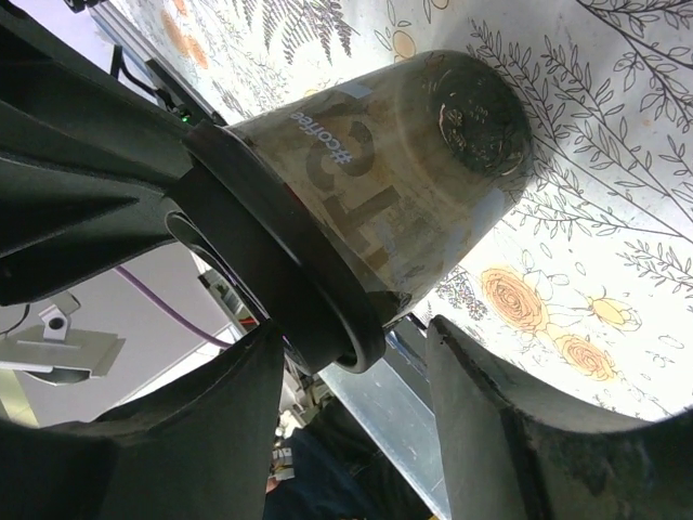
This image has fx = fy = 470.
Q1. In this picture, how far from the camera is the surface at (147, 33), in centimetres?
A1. 47.0cm

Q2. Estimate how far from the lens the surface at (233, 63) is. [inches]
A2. 13.4in

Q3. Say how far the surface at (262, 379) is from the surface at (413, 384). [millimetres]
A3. 339mm

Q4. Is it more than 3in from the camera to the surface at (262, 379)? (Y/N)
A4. Y

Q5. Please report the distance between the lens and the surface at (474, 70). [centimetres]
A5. 15.5cm

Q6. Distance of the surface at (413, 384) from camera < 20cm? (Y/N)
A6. N

